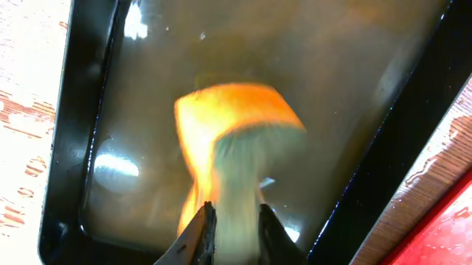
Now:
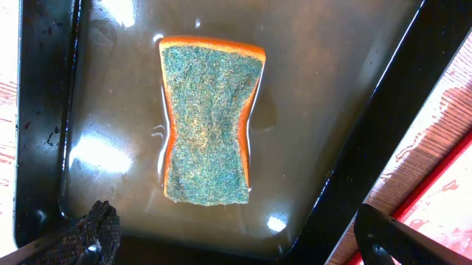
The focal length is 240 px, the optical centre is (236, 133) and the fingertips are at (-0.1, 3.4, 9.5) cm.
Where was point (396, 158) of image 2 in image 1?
[406, 183]
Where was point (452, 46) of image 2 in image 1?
[458, 82]
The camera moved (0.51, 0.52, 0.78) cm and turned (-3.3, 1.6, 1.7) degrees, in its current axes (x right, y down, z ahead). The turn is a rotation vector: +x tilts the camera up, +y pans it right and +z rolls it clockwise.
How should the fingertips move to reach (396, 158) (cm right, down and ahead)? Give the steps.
In image 1: (406, 183)
Lens distortion: small
Without the rotation = (406, 183) rotated by (3.3, -1.6, -1.7) degrees = (396, 163)
Parallax in y = 163 - 158 = 5 px, too small to triangulate
Estimated depth ≈ 18.4 cm
Right of the camera ≈ 12.4 cm
Down from the camera ≈ 2.0 cm
Offset = (right, down, depth) - fingertips = (12.4, 2.0, 18.4) - (-0.1, 3.4, 9.5) = (12.5, -1.4, 8.9) cm
Between the fingers? no
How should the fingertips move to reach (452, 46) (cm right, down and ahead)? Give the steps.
In image 1: (458, 82)
Lens distortion: small
Without the rotation = (458, 82) rotated by (3.3, -1.6, -1.7) degrees = (447, 62)
Parallax in y = 62 - 46 = 16 px
Pixels from centre = 62 - 133 = -71 px
Depth = (focal length · move down - pixels from centre · move ahead) / parallax = (240 · 0.52 - (-71) · 0.78) / 16 = (124.8 - (-55.38)) / 16 = 180.18 / 16 = 11.3 cm
Right of the camera = (x - centre x) · depth / focal length = (452 - 236) · 11.3 / 240 = 10.2 cm
Down from the camera = (y - centre y) · depth / focal length = (46 - 133) · 11.3 / 240 = -4.1 cm
Offset = (right, down, depth) - fingertips = (10.2, -4.1, 11.3) - (-0.1, 3.4, 9.5) = (10.3, -7.5, 1.8) cm
Between the fingers? no
